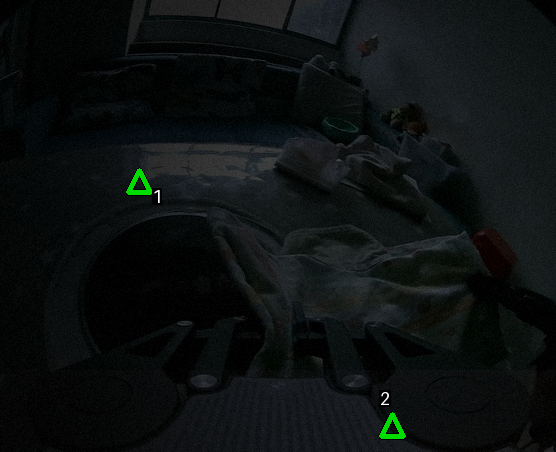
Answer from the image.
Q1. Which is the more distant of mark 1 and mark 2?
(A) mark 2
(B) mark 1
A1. (B)

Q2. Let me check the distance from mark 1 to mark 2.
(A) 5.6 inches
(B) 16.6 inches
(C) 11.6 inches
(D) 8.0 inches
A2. (B)

